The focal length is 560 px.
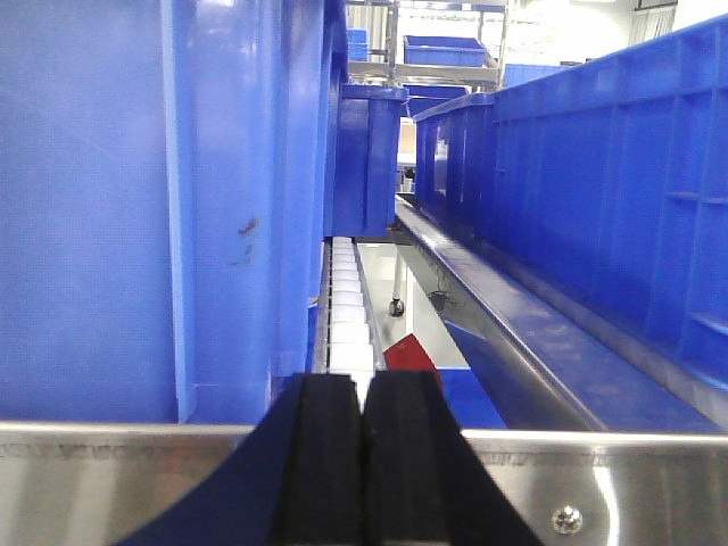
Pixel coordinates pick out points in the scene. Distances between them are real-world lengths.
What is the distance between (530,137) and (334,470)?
43.7cm

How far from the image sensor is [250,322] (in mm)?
171

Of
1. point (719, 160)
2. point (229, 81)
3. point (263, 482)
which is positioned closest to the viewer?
point (263, 482)

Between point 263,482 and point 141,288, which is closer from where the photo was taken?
point 263,482

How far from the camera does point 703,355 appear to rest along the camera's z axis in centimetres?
25.5

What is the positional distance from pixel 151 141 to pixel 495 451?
0.148 meters

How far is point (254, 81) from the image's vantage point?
0.513 feet

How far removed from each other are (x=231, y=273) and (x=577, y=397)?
0.131m

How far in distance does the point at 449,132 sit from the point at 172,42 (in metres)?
0.623

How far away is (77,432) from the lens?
147 millimetres

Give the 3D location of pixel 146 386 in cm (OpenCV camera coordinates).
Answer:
(-6.3, 4.3, 17.5)

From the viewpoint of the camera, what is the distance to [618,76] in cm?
32.8

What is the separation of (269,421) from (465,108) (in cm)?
61.3

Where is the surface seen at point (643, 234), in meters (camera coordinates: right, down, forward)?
(0.159, -0.007, 0.304)

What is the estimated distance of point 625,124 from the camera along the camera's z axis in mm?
321

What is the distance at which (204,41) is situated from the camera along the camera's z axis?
151 millimetres

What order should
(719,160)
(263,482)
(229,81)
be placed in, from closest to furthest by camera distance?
(263,482) → (229,81) → (719,160)

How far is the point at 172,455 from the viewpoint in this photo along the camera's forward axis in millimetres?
180

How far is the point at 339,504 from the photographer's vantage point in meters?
0.073

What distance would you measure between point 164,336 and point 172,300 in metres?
0.012

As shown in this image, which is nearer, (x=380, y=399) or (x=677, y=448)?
(x=380, y=399)

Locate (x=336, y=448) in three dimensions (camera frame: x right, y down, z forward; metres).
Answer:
(-0.002, 0.030, 0.084)

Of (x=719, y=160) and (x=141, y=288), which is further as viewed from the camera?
(x=719, y=160)
